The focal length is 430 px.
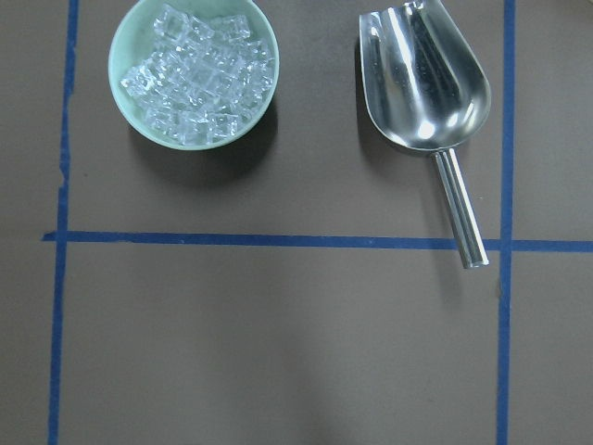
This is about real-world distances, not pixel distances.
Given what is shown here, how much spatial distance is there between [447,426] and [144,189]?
344 mm

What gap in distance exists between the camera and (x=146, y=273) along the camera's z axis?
38.9 cm

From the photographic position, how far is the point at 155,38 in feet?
1.17

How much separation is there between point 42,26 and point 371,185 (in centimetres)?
34.1

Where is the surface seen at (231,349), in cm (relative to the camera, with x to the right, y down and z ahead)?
(-6.0, 11.5, 38.5)

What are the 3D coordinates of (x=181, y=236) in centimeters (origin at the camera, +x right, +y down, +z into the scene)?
(-10.6, 1.4, 38.9)

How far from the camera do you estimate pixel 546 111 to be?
37.9cm

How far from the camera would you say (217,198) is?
38.9cm

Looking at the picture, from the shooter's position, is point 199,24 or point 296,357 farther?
point 296,357

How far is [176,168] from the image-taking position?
39.1cm

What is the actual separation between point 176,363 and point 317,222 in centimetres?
18.0

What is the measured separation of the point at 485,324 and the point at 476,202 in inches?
4.21

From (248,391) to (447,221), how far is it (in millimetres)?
233

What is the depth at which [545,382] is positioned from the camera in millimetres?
373

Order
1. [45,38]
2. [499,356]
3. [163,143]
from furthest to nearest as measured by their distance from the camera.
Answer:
1. [45,38]
2. [499,356]
3. [163,143]

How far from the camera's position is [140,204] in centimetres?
39.1

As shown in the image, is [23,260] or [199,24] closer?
[199,24]

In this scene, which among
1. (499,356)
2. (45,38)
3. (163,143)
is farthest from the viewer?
(45,38)

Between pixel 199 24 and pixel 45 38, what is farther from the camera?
pixel 45 38

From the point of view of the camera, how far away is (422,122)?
0.36m

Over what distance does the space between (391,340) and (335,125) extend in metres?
0.20

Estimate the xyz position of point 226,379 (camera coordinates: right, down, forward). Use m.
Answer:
(-0.064, 0.142, 0.384)

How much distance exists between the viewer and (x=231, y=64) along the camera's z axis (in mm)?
354
